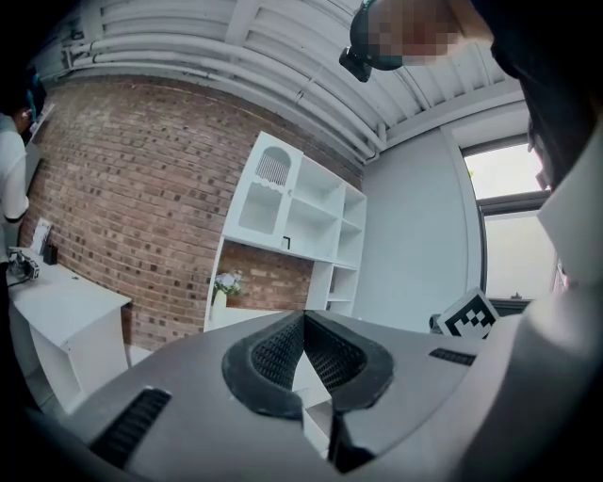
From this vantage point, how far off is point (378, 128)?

Approximately 128.0 cm.

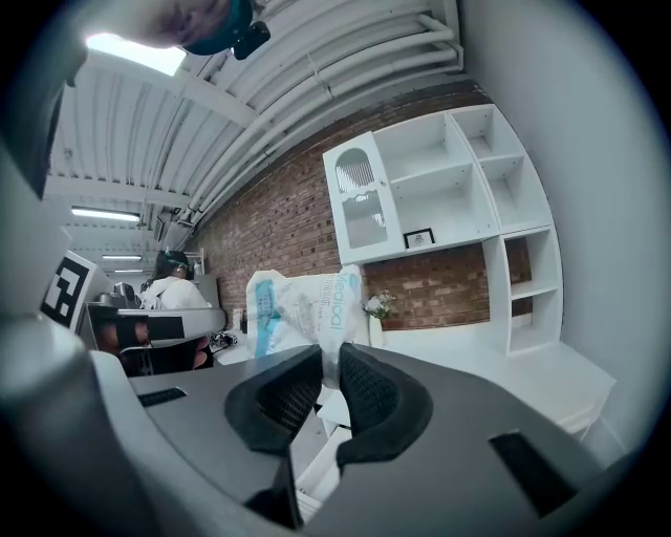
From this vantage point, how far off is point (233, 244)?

Approximately 175.3 cm.

